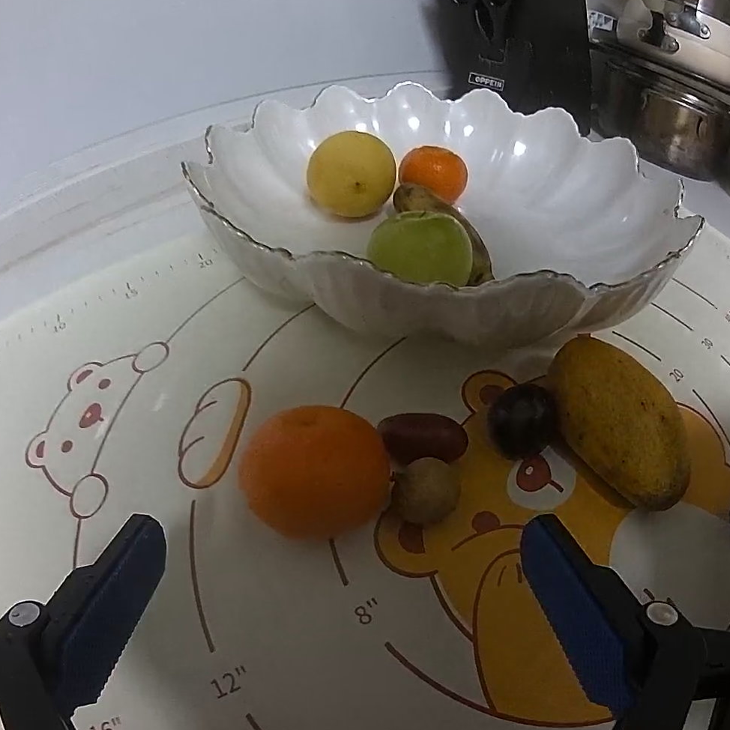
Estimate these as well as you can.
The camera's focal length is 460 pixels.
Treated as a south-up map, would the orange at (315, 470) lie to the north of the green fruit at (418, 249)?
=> yes
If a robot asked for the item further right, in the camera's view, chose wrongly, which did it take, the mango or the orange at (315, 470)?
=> the orange
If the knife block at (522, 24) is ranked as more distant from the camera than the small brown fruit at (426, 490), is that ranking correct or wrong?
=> correct
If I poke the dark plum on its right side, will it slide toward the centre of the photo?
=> yes
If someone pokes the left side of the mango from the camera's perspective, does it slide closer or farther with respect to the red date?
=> farther
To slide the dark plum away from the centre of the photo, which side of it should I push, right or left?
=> left
